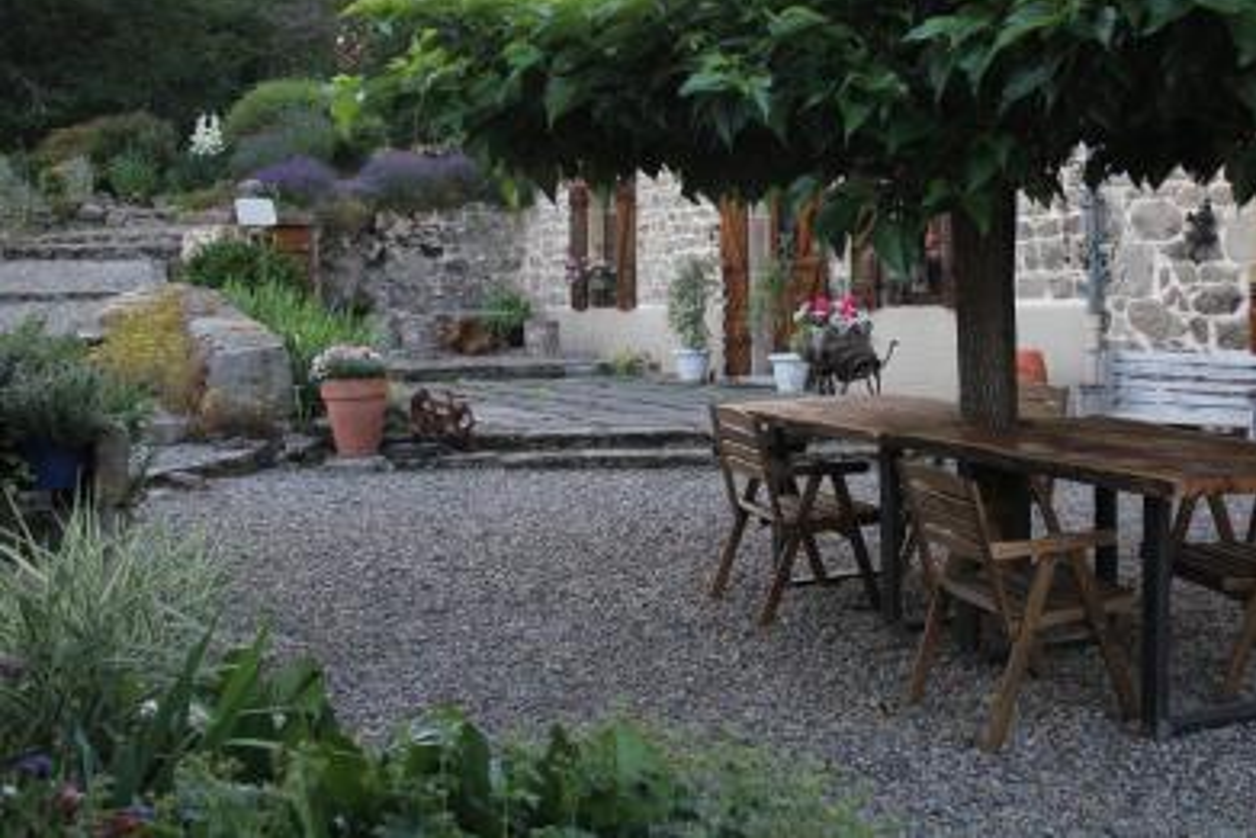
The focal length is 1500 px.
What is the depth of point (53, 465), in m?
5.371
